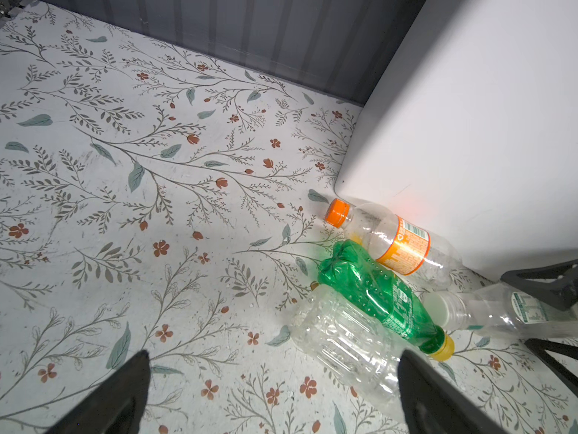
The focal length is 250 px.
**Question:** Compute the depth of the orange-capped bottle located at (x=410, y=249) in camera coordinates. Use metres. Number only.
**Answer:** 0.278

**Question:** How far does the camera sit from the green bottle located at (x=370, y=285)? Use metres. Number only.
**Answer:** 0.256

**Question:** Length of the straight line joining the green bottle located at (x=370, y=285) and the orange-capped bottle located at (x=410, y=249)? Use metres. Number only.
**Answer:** 0.065

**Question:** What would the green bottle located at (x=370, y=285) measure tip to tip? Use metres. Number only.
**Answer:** 0.152

